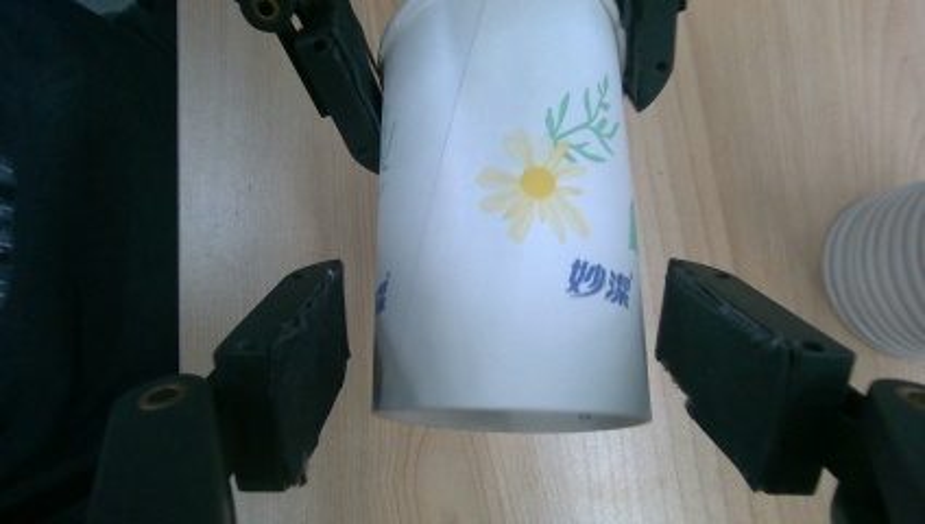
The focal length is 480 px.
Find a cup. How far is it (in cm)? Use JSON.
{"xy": [513, 252], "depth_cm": 8.5}
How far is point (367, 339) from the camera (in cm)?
19.1
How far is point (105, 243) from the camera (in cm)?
22.2
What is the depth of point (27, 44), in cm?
23.1
